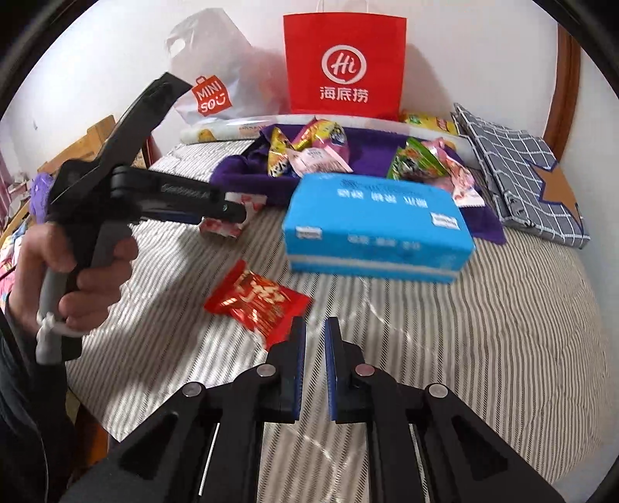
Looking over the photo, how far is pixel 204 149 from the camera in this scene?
1.413 feet

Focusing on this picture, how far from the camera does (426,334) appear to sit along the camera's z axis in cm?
17.3

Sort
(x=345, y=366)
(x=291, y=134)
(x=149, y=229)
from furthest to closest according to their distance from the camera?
(x=291, y=134)
(x=149, y=229)
(x=345, y=366)

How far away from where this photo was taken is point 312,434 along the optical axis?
13.0 centimetres

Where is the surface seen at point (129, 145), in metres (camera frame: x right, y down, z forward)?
(-0.116, -0.074, 0.102)

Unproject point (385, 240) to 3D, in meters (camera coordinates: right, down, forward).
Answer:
(0.053, -0.017, 0.170)

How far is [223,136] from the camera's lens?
430 mm

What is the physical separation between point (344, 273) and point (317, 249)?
1.47 inches

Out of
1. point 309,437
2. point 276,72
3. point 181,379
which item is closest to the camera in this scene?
point 309,437

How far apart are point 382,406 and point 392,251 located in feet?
0.443

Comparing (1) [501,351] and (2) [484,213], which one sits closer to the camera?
(1) [501,351]

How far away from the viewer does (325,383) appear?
15.4cm

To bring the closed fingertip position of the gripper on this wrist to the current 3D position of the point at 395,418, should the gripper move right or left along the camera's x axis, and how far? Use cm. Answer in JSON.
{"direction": "right", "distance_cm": 2.2}

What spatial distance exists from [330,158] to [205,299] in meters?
0.220

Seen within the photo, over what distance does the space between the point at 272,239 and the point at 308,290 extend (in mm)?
75

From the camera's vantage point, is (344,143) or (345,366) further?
(344,143)

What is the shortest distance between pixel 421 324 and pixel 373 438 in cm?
14.9

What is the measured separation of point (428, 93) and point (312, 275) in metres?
0.532

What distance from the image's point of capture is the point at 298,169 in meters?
0.263

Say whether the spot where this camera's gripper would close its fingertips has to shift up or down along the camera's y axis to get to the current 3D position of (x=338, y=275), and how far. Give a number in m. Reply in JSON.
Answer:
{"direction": "up", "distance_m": 0.025}

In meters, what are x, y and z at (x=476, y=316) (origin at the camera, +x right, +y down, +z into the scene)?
(0.150, 0.049, 0.179)

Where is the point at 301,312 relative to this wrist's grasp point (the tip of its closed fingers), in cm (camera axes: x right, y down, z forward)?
(-1.2, 0.2, 5.8)

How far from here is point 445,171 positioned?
0.850ft

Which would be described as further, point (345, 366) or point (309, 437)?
point (309, 437)

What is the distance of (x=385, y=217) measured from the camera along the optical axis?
0.176 metres

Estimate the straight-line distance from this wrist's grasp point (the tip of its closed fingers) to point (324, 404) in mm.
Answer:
63

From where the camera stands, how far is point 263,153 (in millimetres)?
347
